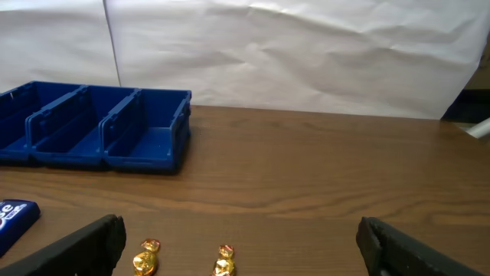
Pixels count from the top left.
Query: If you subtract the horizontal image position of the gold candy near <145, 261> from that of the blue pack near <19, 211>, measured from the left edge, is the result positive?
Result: no
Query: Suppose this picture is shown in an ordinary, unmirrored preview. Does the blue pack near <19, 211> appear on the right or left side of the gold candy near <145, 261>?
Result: left
